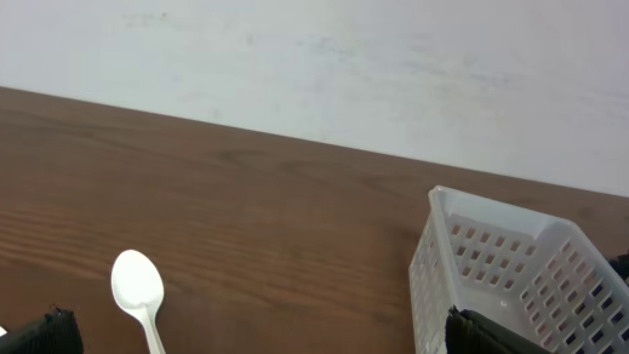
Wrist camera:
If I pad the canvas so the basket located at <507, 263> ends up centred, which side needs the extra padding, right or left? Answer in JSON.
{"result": "right"}

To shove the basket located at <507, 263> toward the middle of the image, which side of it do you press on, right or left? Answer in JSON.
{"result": "right"}

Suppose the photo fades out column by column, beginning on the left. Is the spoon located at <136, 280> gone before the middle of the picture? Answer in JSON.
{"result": "yes"}

